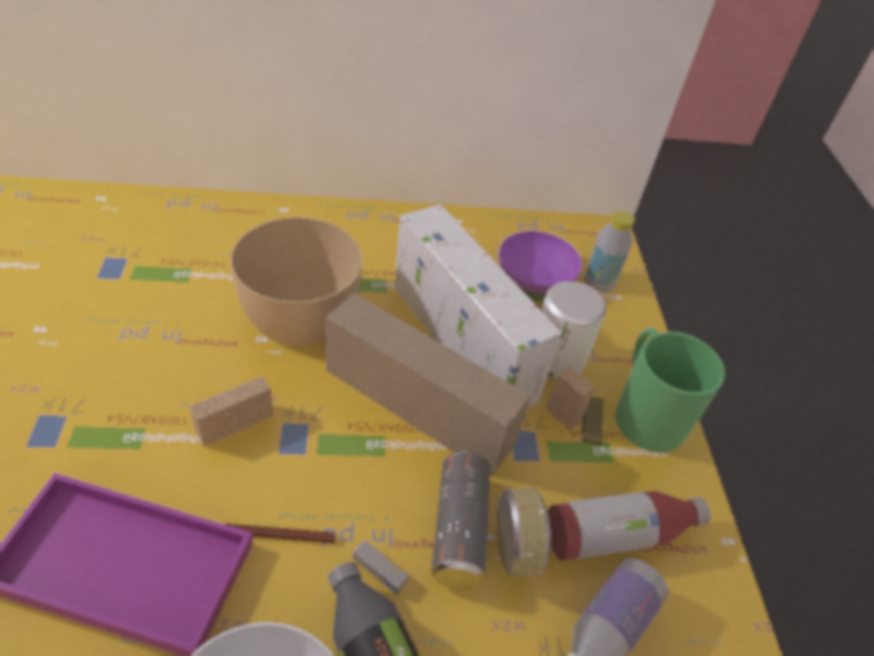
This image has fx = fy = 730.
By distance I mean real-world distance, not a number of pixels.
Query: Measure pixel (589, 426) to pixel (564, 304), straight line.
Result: 0.149 metres.
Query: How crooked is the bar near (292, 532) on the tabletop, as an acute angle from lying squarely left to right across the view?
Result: 2°.
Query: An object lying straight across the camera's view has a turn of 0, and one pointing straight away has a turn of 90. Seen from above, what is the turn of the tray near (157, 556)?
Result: 15°.
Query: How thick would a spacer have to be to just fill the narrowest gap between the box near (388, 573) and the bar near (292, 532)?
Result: 0.025 metres.
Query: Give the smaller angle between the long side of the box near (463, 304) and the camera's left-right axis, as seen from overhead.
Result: 58°.
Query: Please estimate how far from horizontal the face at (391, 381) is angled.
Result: 90°.
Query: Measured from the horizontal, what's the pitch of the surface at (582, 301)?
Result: 0°.
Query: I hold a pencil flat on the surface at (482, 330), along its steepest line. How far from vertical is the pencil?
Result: 0°.
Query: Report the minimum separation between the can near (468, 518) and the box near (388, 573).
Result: 0.022 metres.
